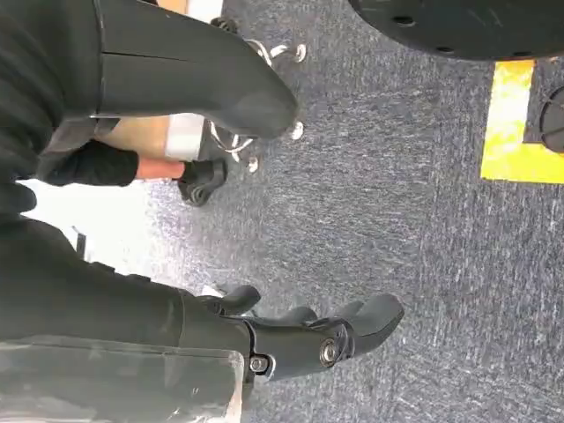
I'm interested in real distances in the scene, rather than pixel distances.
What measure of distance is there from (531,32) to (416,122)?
687 millimetres

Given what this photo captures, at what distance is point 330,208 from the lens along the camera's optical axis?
38.05 inches

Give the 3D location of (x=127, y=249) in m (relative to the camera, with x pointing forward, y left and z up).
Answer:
(2.148, 0.855, -0.214)

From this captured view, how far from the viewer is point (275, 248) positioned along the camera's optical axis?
1131 mm

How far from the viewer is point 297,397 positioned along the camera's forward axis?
1008 mm

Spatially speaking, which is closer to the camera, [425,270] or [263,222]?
[425,270]

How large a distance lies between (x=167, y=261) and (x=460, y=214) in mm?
1339

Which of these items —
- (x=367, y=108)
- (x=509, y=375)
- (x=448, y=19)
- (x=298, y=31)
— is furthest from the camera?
(x=298, y=31)

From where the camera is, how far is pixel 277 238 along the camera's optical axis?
1.125m

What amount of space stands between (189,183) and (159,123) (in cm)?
28.5

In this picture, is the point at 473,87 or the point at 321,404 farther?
the point at 321,404

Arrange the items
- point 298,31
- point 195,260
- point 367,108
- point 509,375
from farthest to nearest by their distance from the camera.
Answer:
point 195,260 → point 298,31 → point 367,108 → point 509,375

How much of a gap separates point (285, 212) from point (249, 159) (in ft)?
0.866

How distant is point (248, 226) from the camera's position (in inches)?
49.09

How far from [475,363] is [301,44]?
0.915 metres

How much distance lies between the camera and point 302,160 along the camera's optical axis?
3.484ft

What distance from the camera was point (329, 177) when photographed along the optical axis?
0.978 metres

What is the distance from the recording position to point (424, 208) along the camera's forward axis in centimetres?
76.5

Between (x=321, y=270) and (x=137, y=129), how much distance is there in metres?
0.935

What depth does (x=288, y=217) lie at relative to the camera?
1.092 meters

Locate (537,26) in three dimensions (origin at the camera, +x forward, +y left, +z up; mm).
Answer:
(139, -96, 70)

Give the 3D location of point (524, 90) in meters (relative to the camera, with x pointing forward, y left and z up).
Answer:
(0.632, -0.416, 0.208)

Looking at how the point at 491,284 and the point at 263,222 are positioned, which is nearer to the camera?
the point at 491,284
